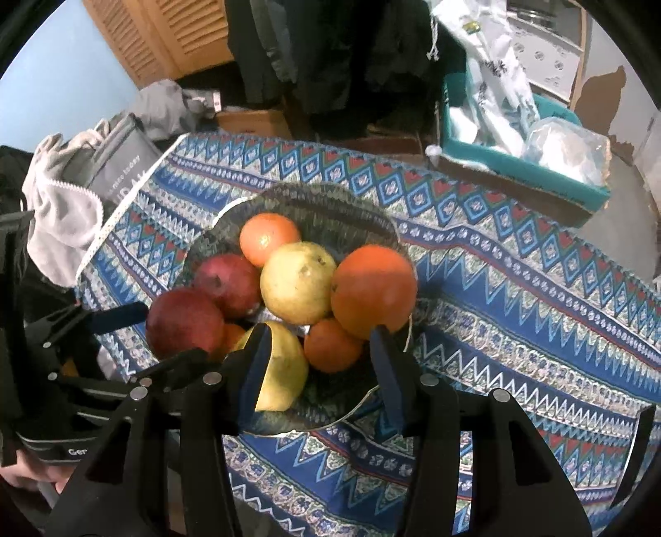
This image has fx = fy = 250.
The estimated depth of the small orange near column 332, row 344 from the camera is 19 cm.
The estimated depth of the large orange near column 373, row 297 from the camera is 16 cm.
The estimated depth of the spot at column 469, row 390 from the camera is 17 cm.
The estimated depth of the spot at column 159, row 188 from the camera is 39 cm.
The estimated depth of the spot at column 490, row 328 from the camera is 18 cm.
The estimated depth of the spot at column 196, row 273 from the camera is 23 cm.
